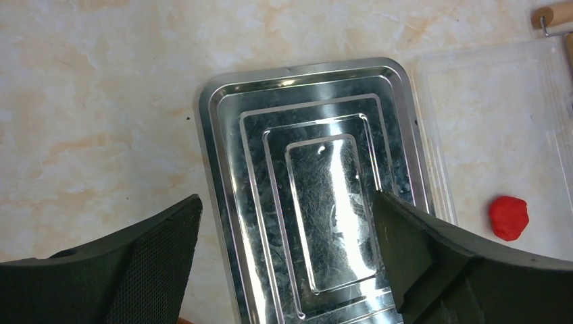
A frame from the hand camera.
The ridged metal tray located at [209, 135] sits 31.5 cm from the camera.
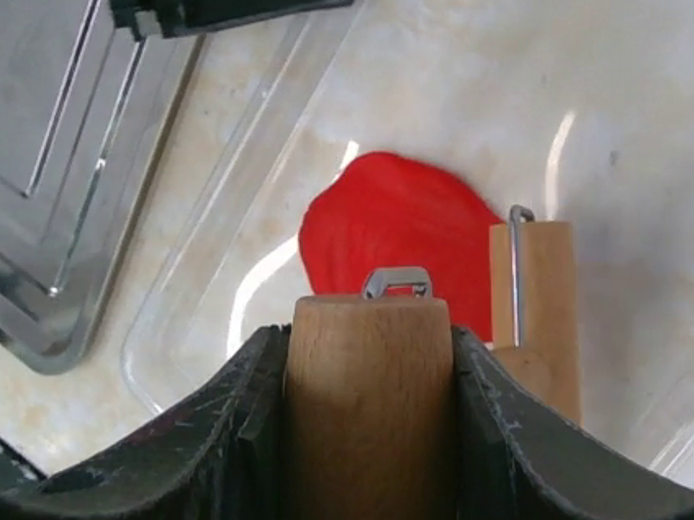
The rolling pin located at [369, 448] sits 10.4 cm from the camera.
